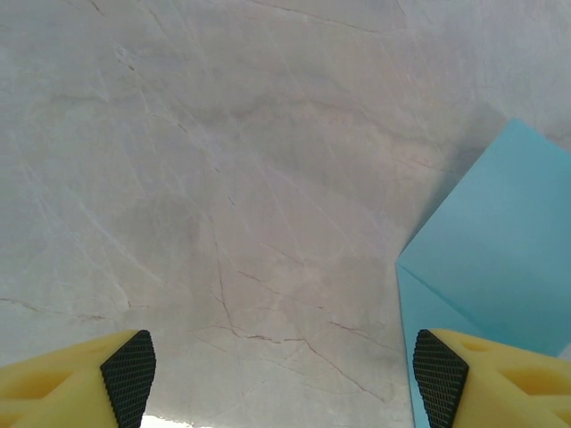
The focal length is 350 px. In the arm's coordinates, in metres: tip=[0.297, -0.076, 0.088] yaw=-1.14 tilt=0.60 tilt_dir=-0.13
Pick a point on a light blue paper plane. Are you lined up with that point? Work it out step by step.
Light blue paper plane: at (484, 271)
Spot straight below the gripper: (228, 299)
Error right in the image ≈ 0.140 m
Error up in the image ≈ 0.008 m
Image right, in the arm's axes = (cos(yaw), sin(yaw)) = (cos(-1.14), sin(-1.14)) = (0.418, -0.909)
Image up, in the arm's axes = (-sin(yaw), cos(yaw)) = (0.909, 0.418)
Move = error right × image right + error up × image up = 0.140 × (0.418, -0.909) + 0.008 × (0.909, 0.418) = (0.066, -0.124) m
Goal = tip + move = (0.297, -0.076) + (0.066, -0.124) = (0.363, -0.200) m
Distance to move = √(0.066² + (-0.124)²) = 0.140 m
Lined up (within 0.02 m)? 0.140 ≥ 0.02, so no
